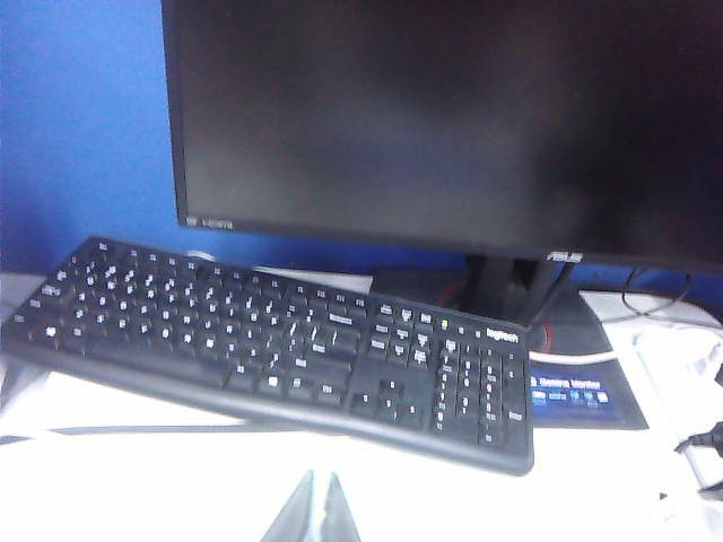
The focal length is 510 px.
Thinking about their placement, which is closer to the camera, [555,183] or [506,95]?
[506,95]

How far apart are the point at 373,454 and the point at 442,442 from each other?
5.8 cm

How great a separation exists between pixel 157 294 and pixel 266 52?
25.9 cm

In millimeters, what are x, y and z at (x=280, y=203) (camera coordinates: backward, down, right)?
(-376, -50, -66)

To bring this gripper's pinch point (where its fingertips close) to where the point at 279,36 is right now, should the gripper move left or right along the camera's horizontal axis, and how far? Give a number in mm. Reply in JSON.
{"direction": "left", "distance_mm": 44}

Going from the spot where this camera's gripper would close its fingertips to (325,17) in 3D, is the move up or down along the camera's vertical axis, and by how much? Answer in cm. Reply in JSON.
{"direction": "up", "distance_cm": 18.3}

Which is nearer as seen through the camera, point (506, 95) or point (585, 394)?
point (506, 95)

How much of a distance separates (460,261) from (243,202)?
0.299 meters

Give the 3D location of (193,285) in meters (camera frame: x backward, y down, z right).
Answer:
(-0.482, 0.012, -0.167)

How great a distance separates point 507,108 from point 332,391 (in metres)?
0.250

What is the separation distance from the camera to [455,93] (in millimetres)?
328

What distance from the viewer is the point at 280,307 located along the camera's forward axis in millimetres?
475

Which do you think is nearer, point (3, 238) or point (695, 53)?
point (695, 53)

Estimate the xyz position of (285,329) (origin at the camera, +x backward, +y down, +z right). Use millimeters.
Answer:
(-456, 51, -77)

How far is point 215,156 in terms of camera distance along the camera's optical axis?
1.139 feet

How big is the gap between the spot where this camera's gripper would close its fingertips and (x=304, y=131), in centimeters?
28.0

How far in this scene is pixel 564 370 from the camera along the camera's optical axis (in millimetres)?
515

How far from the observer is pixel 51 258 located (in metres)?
0.560

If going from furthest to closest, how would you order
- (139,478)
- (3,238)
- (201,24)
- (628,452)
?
(3,238), (628,452), (139,478), (201,24)

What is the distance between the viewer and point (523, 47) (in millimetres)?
311

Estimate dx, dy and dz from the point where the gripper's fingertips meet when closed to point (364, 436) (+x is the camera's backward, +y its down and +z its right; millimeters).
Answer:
(-307, 91, 4)

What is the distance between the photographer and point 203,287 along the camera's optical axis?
0.481m

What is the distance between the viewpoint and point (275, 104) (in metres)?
0.325

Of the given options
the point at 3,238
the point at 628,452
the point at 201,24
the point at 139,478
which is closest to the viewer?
the point at 201,24

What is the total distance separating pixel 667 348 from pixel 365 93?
1.421 ft

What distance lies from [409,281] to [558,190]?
0.231 meters

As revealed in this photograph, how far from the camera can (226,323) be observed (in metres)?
0.453
